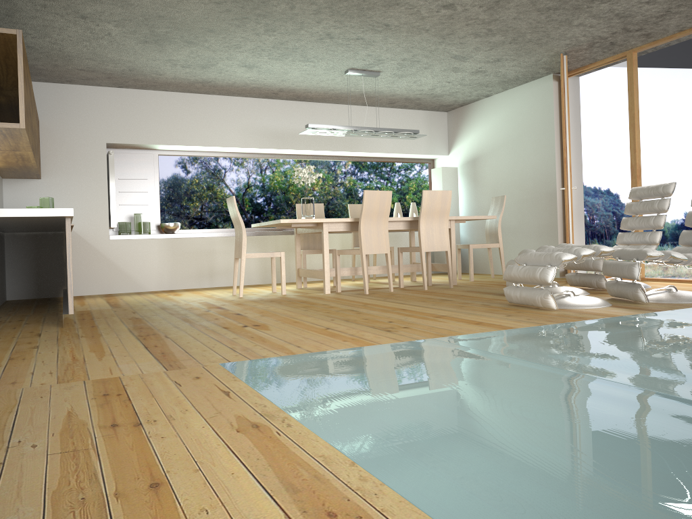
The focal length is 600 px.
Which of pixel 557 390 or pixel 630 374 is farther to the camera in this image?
pixel 630 374

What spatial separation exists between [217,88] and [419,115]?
10.3ft

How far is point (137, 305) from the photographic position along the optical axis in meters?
5.54

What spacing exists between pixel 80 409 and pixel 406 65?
18.1ft

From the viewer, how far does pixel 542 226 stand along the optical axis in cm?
741

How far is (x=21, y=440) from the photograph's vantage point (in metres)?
1.65

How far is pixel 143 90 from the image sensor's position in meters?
7.27

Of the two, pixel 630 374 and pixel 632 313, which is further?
pixel 632 313

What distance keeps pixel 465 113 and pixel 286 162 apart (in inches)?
106

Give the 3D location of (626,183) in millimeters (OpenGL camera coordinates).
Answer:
(10022, 2072, -21380)

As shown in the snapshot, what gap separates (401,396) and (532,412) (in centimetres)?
43

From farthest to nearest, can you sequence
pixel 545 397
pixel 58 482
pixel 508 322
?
pixel 508 322
pixel 545 397
pixel 58 482

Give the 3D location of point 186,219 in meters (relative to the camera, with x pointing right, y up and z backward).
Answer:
(-2.10, 0.28, -7.88)

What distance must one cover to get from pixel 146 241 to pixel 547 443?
649 cm

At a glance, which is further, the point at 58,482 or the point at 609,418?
the point at 609,418

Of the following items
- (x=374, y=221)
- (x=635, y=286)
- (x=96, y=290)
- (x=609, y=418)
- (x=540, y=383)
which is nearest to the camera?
(x=609, y=418)

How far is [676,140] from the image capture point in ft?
19.4

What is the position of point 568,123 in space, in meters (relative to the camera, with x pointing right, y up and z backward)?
(2.36, 1.25, -6.34)

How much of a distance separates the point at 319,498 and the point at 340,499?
0.15ft

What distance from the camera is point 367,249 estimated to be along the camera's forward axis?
5.91 m

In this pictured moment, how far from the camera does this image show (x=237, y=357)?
2759 millimetres

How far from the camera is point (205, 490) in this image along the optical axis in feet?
4.17

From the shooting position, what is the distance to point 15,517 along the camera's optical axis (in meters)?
1.17
